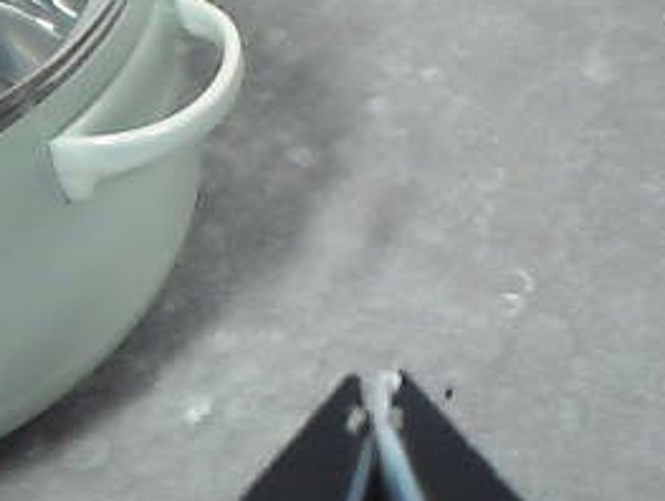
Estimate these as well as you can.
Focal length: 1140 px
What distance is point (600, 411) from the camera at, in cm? 38.9 cm
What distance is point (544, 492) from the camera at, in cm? 37.2 cm
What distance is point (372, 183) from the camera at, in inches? 18.2 in
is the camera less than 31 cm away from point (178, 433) no
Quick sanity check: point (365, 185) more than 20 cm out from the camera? yes
